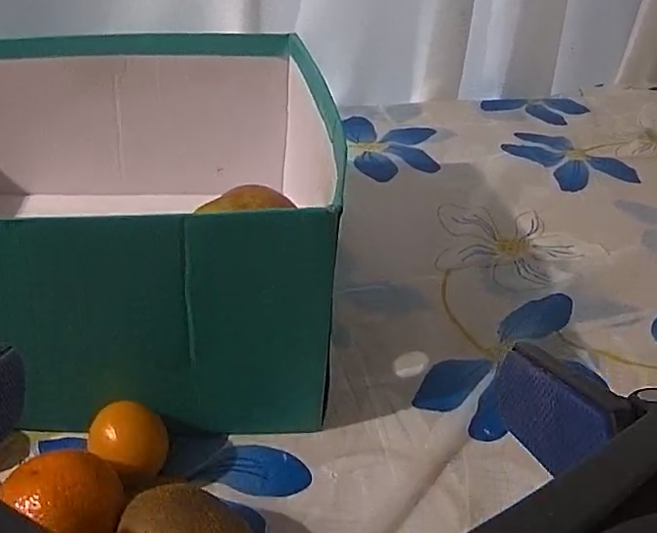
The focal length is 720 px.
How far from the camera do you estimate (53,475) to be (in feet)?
0.74

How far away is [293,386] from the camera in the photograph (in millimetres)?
282

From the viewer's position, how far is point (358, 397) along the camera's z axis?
1.048 ft

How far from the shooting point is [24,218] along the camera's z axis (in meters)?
0.23

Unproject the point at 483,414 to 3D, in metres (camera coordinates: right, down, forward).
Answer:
(0.068, 0.066, 0.312)

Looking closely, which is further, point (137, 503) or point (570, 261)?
point (570, 261)

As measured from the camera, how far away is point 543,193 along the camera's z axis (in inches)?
18.97

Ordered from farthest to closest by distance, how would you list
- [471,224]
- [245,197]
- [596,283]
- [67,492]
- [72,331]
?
1. [471,224]
2. [596,283]
3. [245,197]
4. [72,331]
5. [67,492]

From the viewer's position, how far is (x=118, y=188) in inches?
17.43

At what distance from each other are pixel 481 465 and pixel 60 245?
7.29 inches

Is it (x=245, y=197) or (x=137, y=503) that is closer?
(x=137, y=503)

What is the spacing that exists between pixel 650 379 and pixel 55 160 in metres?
0.36

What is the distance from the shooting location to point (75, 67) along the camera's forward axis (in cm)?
39.5

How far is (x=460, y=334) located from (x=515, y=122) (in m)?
0.28

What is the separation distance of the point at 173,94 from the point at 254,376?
0.20 metres

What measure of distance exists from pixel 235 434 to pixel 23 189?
24.0 centimetres

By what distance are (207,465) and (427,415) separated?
0.10m

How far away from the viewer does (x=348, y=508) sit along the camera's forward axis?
10.60 inches

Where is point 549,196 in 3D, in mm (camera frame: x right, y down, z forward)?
(149, -44, 475)

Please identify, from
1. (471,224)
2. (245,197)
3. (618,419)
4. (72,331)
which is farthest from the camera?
(471,224)

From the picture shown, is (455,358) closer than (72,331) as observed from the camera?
No

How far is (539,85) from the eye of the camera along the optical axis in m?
0.62

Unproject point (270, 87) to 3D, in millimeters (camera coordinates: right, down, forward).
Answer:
(-33, -103, 414)
